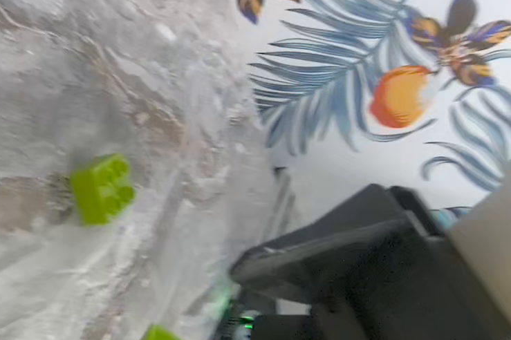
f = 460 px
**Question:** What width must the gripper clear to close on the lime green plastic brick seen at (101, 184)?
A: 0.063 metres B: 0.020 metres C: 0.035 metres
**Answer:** C

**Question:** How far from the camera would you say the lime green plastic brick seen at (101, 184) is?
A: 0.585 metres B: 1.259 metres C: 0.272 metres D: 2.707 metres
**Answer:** C

